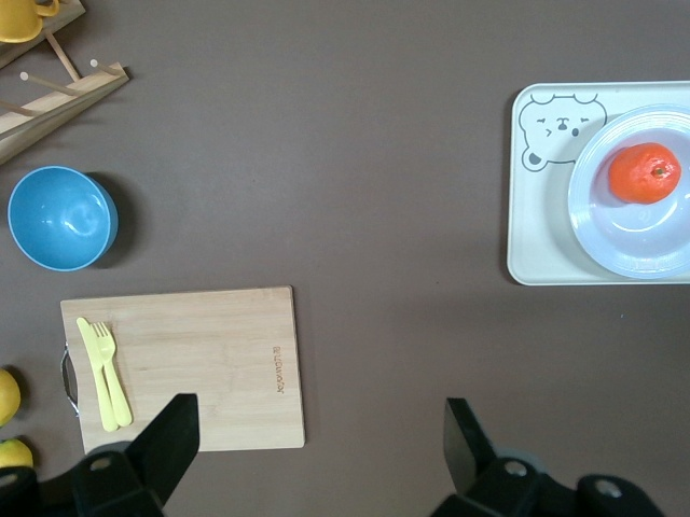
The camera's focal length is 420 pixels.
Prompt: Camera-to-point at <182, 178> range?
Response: About 57.3 cm

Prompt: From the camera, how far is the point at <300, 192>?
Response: About 57.2 cm

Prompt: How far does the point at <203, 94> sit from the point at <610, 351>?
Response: About 66.9 cm

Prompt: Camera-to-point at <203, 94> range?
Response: About 55.8 cm

